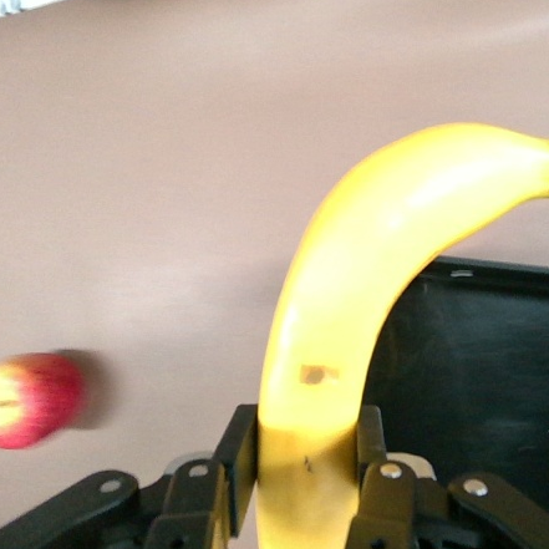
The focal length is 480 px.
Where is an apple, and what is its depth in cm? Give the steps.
Position in the image: (26, 397)
Edges: (5, 360), (44, 437)
Size in the image = sqrt((44 - 5)^2 + (437 - 360)^2) = 86 px
Actual size ≈ 6.7 cm
Depth = focal length * actual size / size in the image = 480 * 6.7 / 86 = 37.4 cm
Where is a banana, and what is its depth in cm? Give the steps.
Position in the image: (445, 181)
Edges: (258, 477), (517, 133)
Size in the image = sqrt((517 - 258)^2 + (477 - 133)^2) = 431 px
Actual size ≈ 13.0 cm
Depth = focal length * actual size / size in the image = 480 * 13.0 / 431 = 14.5 cm
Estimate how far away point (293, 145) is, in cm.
39.8
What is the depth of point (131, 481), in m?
0.113
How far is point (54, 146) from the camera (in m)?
0.427
